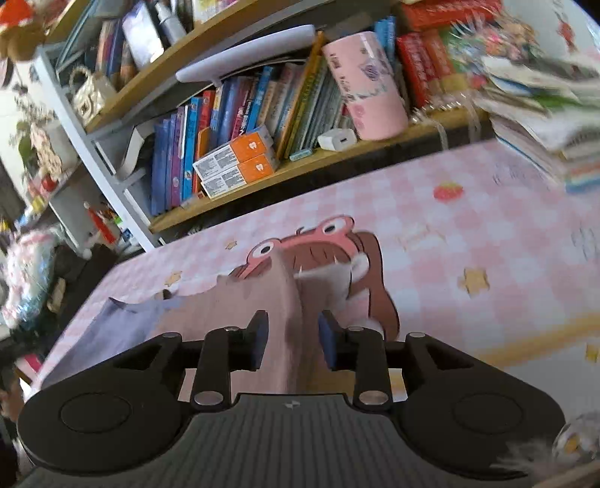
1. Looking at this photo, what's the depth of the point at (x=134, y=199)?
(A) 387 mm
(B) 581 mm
(B)
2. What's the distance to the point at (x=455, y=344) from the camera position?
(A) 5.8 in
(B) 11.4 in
(A)
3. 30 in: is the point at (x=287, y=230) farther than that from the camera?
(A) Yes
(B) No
(B)
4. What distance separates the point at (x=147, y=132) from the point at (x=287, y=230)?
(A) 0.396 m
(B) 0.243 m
(A)
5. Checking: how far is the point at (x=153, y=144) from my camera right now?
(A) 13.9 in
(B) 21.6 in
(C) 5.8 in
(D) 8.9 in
(B)
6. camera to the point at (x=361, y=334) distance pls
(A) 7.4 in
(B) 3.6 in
(B)
